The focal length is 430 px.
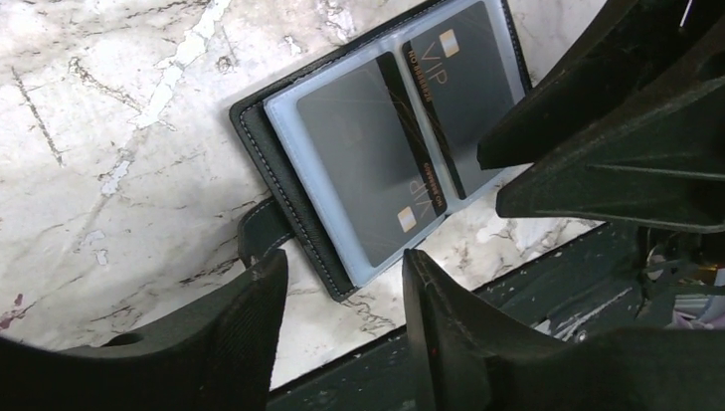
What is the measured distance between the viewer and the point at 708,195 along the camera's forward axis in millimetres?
156

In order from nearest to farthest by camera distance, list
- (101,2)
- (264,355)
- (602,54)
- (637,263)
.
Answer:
(264,355)
(101,2)
(602,54)
(637,263)

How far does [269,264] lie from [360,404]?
141 millimetres

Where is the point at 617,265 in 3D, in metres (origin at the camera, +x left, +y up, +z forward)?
(-0.201, -0.047, 0.336)

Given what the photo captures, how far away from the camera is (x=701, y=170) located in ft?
0.474

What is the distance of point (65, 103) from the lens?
145 millimetres

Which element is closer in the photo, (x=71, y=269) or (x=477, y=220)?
(x=71, y=269)

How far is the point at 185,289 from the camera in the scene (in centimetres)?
17.5

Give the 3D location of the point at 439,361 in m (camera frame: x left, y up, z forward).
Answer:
(-0.015, -0.031, 0.086)

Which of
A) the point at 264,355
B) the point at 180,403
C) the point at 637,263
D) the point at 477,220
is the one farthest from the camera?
the point at 637,263

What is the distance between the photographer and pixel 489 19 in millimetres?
213

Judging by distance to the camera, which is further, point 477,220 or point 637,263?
point 637,263

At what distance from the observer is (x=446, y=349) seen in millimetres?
80

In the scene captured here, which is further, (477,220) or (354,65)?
(477,220)

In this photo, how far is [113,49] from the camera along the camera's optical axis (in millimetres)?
149

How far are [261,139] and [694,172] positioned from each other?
0.156m

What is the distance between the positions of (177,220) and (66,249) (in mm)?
38

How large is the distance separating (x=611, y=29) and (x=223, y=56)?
5.87 inches

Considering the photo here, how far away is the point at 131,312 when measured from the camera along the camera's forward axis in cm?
16.6

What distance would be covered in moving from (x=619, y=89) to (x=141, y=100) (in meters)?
0.188

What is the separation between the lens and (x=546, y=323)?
30.3 centimetres

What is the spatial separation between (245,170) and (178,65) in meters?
0.047

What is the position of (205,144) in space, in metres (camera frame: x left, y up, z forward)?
(0.062, 0.024, 0.169)
